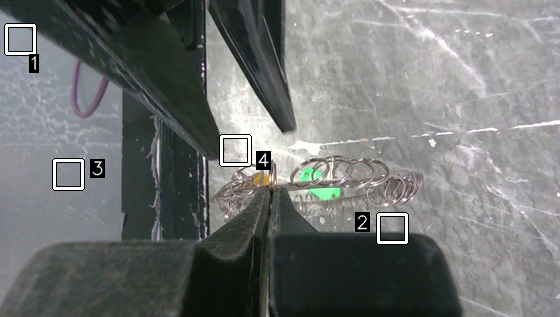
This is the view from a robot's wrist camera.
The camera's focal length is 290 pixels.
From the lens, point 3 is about 38.7cm away.
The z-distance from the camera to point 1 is 43.3cm.
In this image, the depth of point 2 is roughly 29.8cm.
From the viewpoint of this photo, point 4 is 34.3cm away.
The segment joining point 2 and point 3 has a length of 42.0cm.
